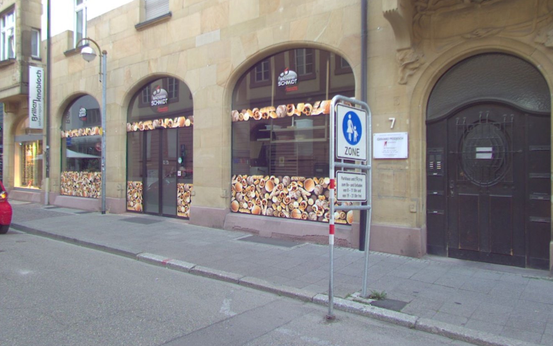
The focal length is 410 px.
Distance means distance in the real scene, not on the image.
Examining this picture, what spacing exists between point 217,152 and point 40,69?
955 centimetres

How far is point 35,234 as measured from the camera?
9.16 m

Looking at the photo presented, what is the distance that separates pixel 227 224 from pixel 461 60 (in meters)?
5.26

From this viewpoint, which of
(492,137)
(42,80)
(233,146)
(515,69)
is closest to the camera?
(492,137)

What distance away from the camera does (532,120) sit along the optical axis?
5971mm

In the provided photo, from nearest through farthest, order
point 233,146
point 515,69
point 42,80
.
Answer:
point 233,146 < point 515,69 < point 42,80

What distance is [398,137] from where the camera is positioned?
6.79m

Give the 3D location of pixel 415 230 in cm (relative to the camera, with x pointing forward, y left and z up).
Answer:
(658, -209, -84)

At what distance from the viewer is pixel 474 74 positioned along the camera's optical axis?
9809 millimetres

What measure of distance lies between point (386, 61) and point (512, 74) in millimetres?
5929

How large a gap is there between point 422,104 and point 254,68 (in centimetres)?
385

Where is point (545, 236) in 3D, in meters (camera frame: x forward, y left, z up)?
(5.94, -3.55, -0.82)

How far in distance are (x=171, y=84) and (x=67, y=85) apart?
4225 millimetres

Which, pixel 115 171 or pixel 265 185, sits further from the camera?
pixel 115 171

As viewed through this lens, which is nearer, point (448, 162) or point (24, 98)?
point (448, 162)

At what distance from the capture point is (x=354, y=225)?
24.6ft

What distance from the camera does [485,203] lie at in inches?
251

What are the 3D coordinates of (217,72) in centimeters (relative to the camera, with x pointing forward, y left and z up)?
(902, 131, 216)

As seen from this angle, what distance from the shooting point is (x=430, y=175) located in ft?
22.3

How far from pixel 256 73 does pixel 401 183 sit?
5224mm

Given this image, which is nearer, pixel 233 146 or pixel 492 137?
pixel 492 137

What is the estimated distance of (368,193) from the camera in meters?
4.84

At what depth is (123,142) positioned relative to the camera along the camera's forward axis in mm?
11410
